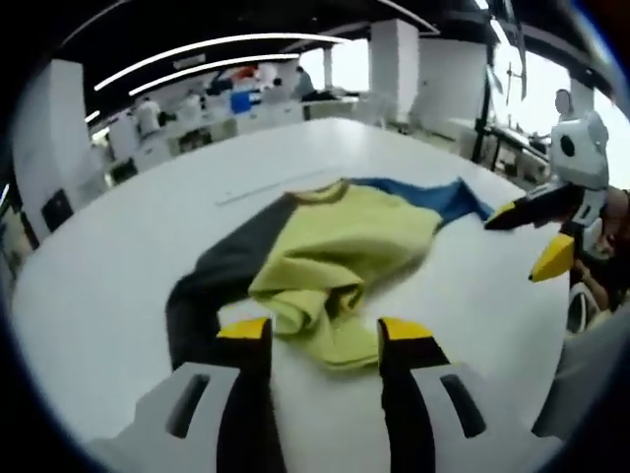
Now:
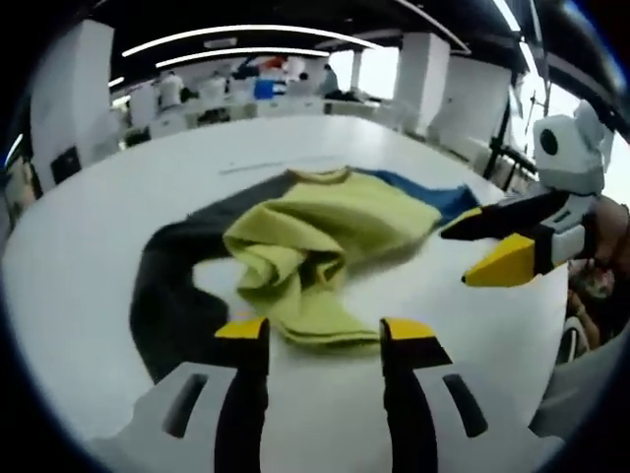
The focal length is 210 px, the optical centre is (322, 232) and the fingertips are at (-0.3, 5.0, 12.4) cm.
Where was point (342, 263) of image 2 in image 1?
[361, 291]
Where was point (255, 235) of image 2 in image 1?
[279, 283]
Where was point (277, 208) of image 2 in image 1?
[294, 254]
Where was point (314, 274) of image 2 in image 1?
[338, 306]
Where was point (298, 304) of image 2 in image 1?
[330, 336]
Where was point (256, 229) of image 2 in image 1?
[279, 278]
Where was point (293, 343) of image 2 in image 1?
[331, 371]
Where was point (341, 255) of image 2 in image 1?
[360, 285]
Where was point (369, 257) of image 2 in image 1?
[382, 275]
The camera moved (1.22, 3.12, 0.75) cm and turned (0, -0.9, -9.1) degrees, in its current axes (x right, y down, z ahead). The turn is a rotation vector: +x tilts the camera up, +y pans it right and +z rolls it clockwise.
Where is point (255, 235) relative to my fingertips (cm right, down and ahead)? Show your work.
In image 1: (279, 283)
Lens distortion: small
Corrected for the turn = (279, 283) rotated by (0, 0.9, 9.1) degrees = (275, 276)
Disparity in y = 276 − 235 = 41 px
Pixels from centre = 276 − 232 = 44 px
Depth = (focal length × move down − pixels from centre × move ahead) / disparity = (210 × 3.12 − 44 × 0.75) / 41 = (655.2 − 33) / 41 = 622.2 / 41 = 15.2 cm
Right of the camera ≈ -5.1 cm
Down from the camera ≈ 0.2 cm
From the fingertips = (right, down, depth) − fingertips = (-5.1, 0.2, 15.2) − (-0.3, 5.0, 12.4) = (-4.8, -4.8, 2.8) cm
Between the fingers? no
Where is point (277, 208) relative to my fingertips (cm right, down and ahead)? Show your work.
In image 1: (294, 254)
Lens distortion: small
Corrected for the turn = (294, 254) rotated by (0, 0.9, 9.1) degrees = (294, 250)
Disparity in y = 250 − 208 = 42 px
Pixels from centre = 250 − 232 = 18 px
Depth = (focal length × move down − pixels from centre × move ahead) / disparity = (210 × 3.12 − 18 × 0.75) / 42 = (655.2 − 13.5) / 42 = 641.7 / 42 = 15.3 cm
Right of the camera = (x − centre x) × depth / focal length = (277 − 322) × 15.3 / 210 = -3.3 cm
Down from the camera = (y − centre y) × depth / focal length = (208 − 232) × 15.3 / 210 = -1.7 cm
From the fingertips = (right, down, depth) − fingertips = (-3.3, -1.7, 15.3) − (-0.3, 5.0, 12.4) = (-3.0, -6.7, 2.9) cm
Between the fingers? no
